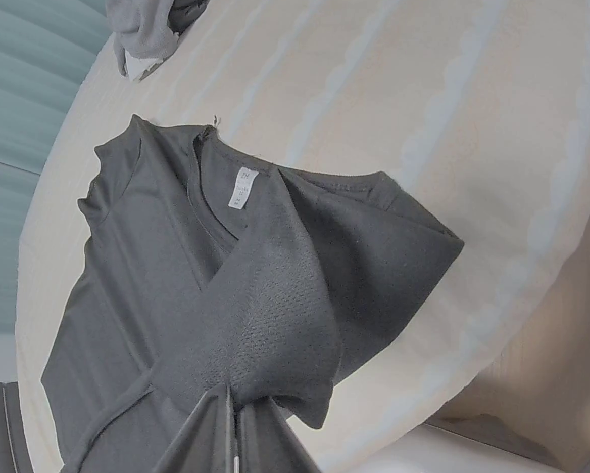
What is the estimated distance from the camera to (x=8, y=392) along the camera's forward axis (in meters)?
1.00

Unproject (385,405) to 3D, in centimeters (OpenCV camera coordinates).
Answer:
(5.2, 8.7, 12.4)

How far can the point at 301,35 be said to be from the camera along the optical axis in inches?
8.12

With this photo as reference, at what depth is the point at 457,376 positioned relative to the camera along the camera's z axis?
0.12 metres

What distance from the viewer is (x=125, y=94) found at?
395 mm

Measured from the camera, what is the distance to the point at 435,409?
0.392ft

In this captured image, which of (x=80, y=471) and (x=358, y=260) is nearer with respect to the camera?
(x=358, y=260)

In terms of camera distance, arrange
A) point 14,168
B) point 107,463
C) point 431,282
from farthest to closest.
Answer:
point 14,168 → point 107,463 → point 431,282

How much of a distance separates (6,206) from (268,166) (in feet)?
6.23

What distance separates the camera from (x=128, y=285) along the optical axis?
0.24 metres

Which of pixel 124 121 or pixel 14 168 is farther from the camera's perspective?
pixel 14 168

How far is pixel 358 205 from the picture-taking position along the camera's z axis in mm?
139

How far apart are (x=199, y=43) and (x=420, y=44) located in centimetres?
28.5

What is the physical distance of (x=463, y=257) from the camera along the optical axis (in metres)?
0.12

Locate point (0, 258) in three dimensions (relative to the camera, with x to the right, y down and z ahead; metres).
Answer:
(-2.011, 0.122, 1.080)

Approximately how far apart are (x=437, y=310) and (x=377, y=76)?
147mm

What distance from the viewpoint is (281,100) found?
0.655ft

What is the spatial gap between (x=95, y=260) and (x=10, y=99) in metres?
1.47

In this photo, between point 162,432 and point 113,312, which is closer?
point 162,432

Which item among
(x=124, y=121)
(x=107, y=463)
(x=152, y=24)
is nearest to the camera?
(x=107, y=463)

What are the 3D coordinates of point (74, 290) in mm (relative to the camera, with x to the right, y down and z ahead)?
(-338, 82, 307)

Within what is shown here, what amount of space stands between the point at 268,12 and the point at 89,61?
145.4 centimetres

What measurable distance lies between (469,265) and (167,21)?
45.3cm
